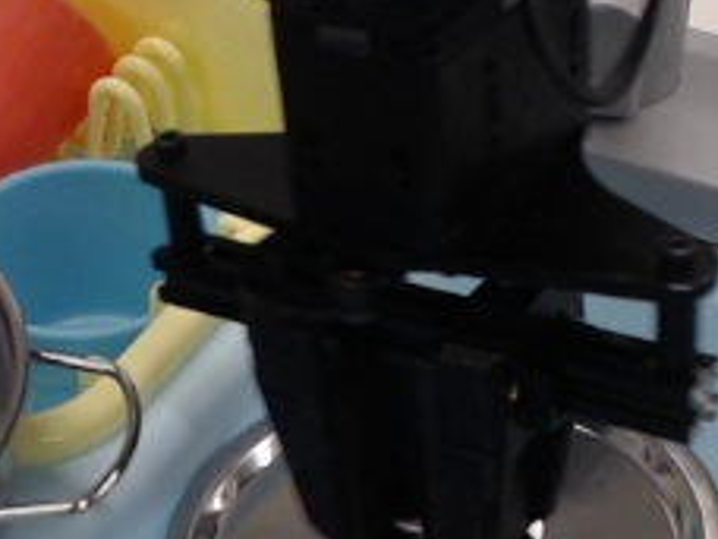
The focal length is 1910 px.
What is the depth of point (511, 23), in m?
0.278
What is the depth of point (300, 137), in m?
0.284
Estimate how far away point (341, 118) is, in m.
0.278
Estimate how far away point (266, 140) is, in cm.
31.6
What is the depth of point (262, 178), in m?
0.306
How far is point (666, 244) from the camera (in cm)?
27.4
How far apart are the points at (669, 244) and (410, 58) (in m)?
0.046
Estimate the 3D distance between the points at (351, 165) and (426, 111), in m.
0.017
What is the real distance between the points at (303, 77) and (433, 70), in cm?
2.2
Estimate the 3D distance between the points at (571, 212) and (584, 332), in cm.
1.9
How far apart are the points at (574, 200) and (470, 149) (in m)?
0.020
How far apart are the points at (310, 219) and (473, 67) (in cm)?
3.6
